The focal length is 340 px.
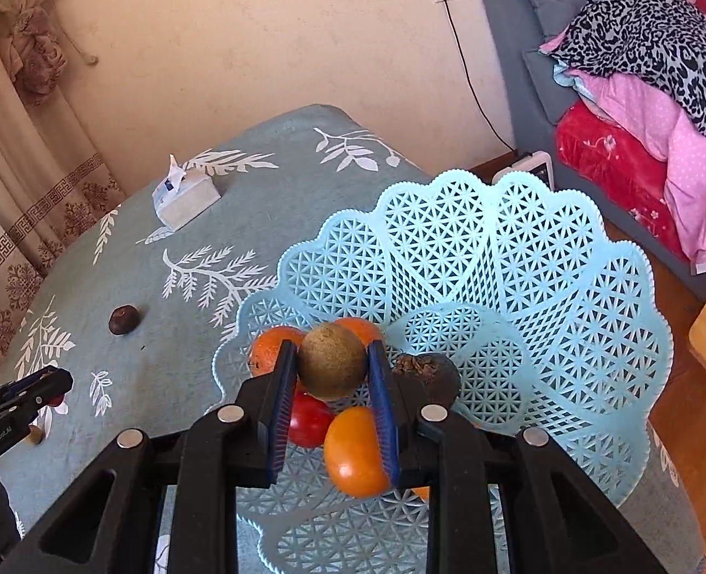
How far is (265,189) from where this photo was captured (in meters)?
0.425

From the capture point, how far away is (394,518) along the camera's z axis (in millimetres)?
120

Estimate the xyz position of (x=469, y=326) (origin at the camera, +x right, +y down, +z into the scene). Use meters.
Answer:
(0.066, 0.023, 0.183)

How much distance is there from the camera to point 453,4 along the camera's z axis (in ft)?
3.189

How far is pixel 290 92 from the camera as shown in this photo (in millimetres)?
1083

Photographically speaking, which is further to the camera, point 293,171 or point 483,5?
point 483,5

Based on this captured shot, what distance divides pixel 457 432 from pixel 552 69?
1.453 m

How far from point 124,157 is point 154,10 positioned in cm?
60.0

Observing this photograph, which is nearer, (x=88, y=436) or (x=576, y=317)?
(x=576, y=317)

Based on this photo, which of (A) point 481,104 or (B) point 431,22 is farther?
(A) point 481,104

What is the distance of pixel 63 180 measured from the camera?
0.689 m

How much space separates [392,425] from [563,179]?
1.501 metres

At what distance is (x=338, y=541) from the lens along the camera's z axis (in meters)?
0.106

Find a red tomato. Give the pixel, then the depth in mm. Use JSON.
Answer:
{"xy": [309, 420], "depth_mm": 151}

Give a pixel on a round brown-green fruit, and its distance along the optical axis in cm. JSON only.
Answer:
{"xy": [333, 361], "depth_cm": 11.1}

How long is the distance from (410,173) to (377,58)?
42.19 inches

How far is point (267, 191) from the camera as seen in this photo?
1.372 feet

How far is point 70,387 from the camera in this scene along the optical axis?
18.5cm

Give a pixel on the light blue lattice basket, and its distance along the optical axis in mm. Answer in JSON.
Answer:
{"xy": [524, 291], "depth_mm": 170}

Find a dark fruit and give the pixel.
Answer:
(429,374)

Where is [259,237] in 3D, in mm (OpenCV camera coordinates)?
(-99, -52, 346)
